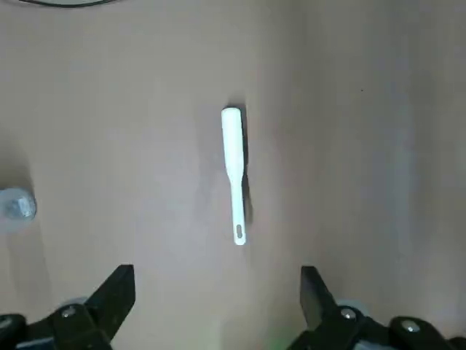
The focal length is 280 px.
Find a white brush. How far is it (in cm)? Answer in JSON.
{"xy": [231, 127], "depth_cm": 56.7}
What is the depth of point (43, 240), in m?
0.663
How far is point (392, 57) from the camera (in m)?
0.586
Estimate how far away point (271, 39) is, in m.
0.583
